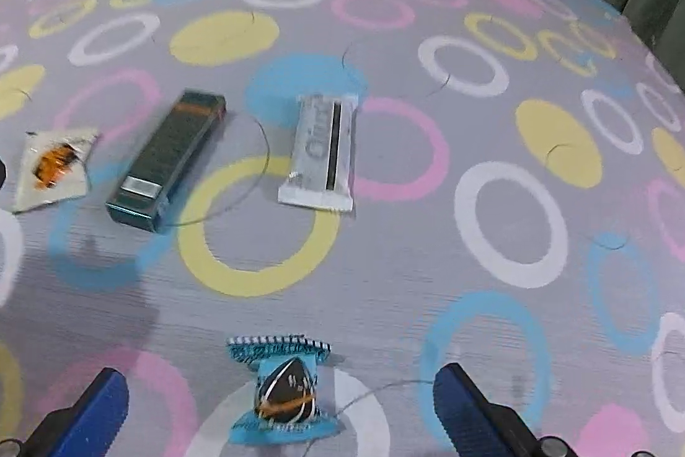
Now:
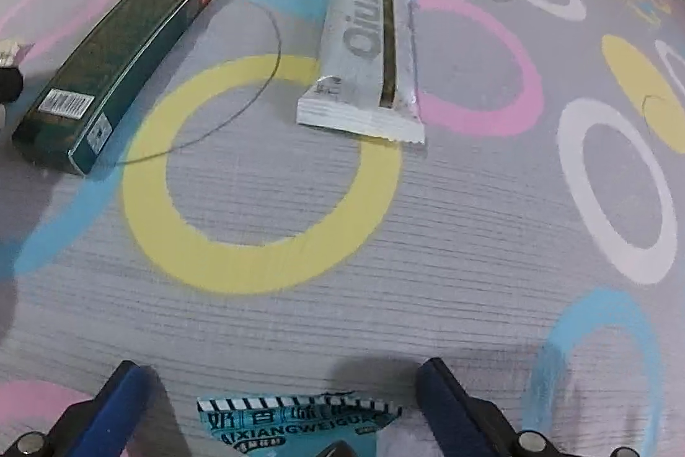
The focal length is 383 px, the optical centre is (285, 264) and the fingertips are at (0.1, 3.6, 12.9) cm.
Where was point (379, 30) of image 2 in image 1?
[328, 139]
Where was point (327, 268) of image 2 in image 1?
[295, 281]
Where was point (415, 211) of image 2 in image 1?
[346, 249]
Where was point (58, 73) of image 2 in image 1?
[131, 166]
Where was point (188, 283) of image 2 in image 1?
[219, 291]
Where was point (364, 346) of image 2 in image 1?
[315, 323]
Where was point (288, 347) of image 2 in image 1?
[274, 323]
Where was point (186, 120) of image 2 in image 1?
[214, 199]
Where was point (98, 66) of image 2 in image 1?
[159, 164]
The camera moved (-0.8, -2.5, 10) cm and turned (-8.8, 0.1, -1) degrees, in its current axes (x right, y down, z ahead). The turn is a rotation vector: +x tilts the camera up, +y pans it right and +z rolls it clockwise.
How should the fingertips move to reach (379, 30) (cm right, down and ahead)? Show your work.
Match in image 1: (328, 139)
Lens distortion: too large to triangulate
Depth ≈ 13.8 cm
Right of the camera ≈ 4.0 cm
Down from the camera ≈ -10.0 cm
Offset = (right, down, depth) - fingertips = (4.0, -10.0, 13.8) - (0.1, 3.6, 12.9) = (3.9, -13.6, 0.9) cm
Between the fingers? no
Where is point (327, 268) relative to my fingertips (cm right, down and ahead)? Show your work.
Match in image 1: (295, 281)
Lens distortion: small
Corrected for the turn = (295, 281) rotated by (8.8, -0.1, 1) degrees = (295, 222)
Disparity in y = 222 - 268 = -46 px
Pixels from centre = 222 - 264 = -42 px
Depth = (focal length * move down - pixels from centre * move ahead) / disparity = (383 * (-2.5) - (-42) * 10) / (-46) = (-957.5 - (-420)) / (-46) = -537.5 / (-46) = 11.7 cm
Right of the camera = (x - centre x) * depth / focal length = (327 - 285) * 11.7 / 383 = 1.3 cm
Down from the camera = (y - centre y) * depth / focal length = (268 - 264) * 11.7 / 383 = 0.1 cm
Offset = (right, down, depth) - fingertips = (1.3, 0.1, 11.7) - (0.1, 3.6, 12.9) = (1.2, -3.5, -1.2) cm
Between the fingers? no
